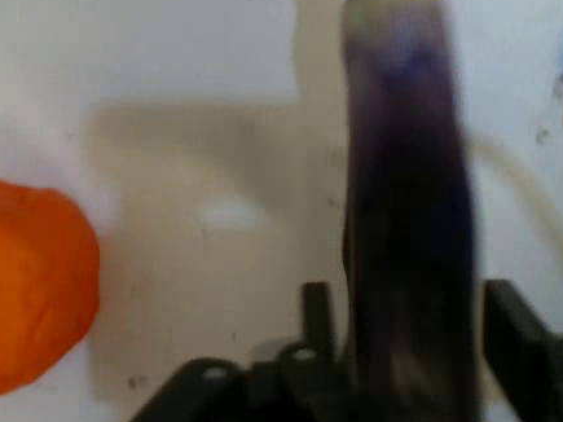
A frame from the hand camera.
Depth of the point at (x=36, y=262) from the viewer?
21.8 centimetres
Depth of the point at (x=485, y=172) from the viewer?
24.4 centimetres
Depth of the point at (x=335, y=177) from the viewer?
24.7 centimetres
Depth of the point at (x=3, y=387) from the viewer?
22.2 centimetres
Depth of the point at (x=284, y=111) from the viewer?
24.5 centimetres
